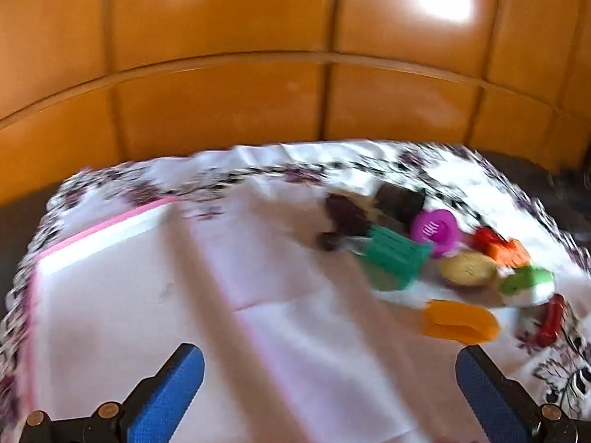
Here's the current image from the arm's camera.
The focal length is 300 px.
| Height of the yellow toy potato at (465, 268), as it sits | 2.2 cm. |
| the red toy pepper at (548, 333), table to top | 2.4 cm. |
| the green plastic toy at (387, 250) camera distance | 28.6 cm. |
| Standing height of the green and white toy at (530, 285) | 4.7 cm. |
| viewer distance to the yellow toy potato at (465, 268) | 27.8 cm. |
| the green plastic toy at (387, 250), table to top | 2.8 cm. |
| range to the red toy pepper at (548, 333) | 23.0 cm. |
